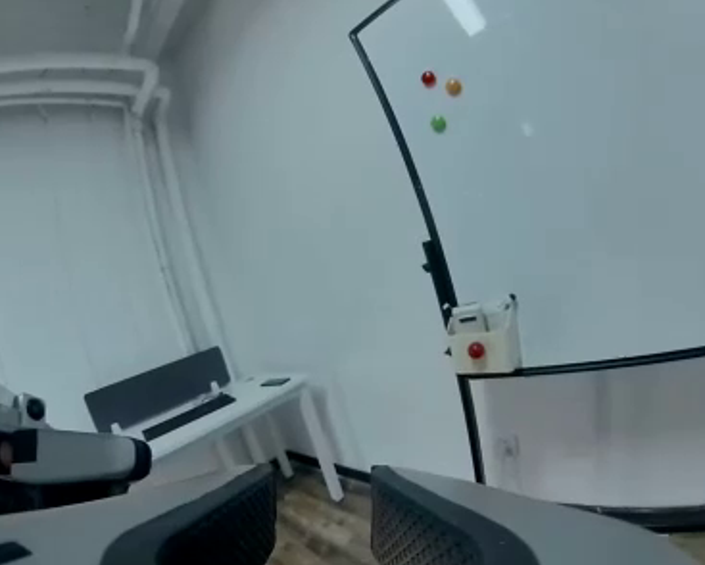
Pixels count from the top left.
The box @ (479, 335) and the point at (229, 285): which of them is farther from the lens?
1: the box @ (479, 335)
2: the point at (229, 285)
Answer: 2
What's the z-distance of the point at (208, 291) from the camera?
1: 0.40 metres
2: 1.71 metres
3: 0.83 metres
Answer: 2
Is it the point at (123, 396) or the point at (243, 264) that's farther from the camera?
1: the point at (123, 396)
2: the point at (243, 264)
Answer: 2
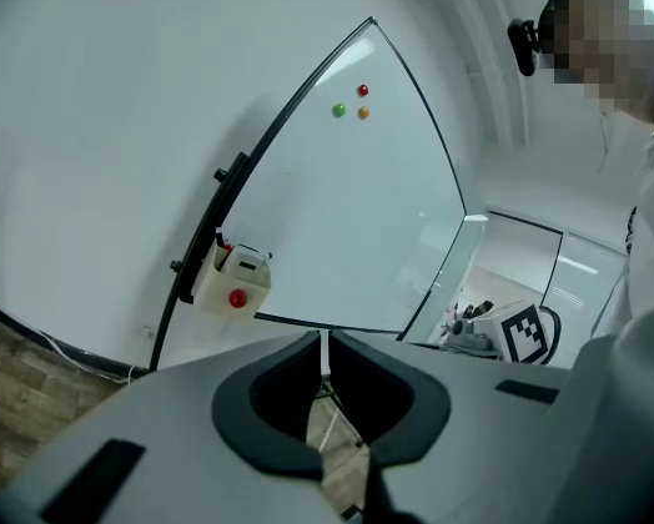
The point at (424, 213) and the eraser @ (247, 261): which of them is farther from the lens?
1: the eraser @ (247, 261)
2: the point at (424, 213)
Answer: 2
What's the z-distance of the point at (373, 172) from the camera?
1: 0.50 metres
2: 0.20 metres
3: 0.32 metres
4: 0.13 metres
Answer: 1
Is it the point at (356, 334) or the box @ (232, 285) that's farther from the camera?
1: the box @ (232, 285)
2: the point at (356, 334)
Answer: 1
